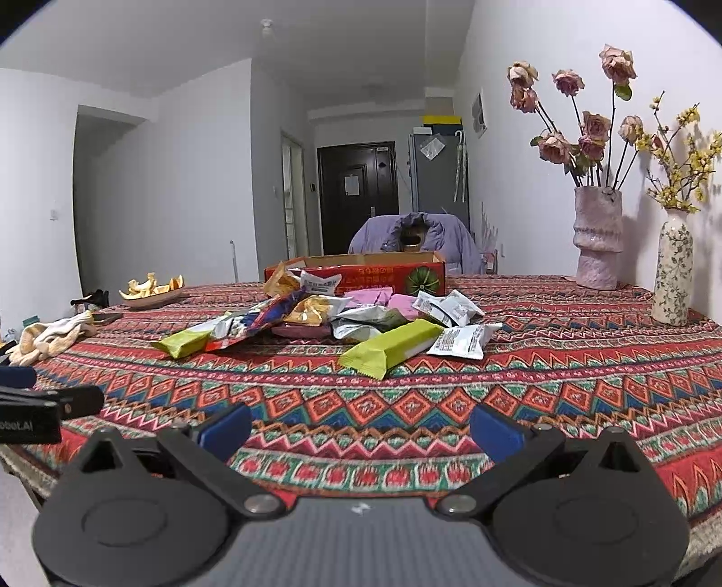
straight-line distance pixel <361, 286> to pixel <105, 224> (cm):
416
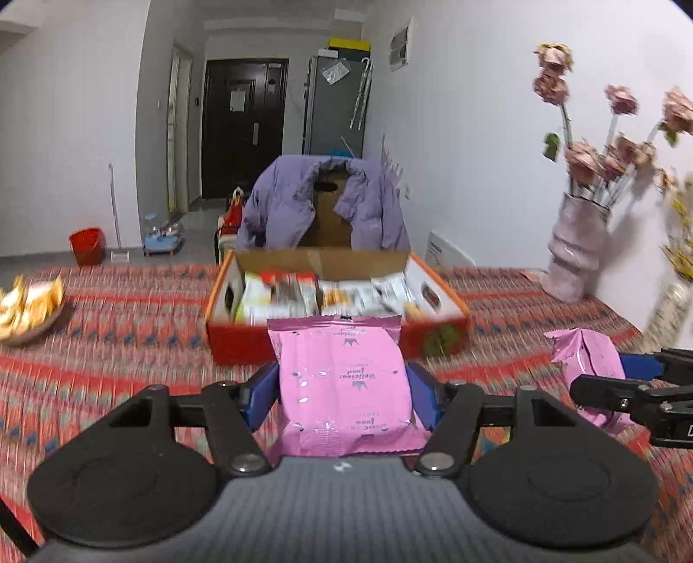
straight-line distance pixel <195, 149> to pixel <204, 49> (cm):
152
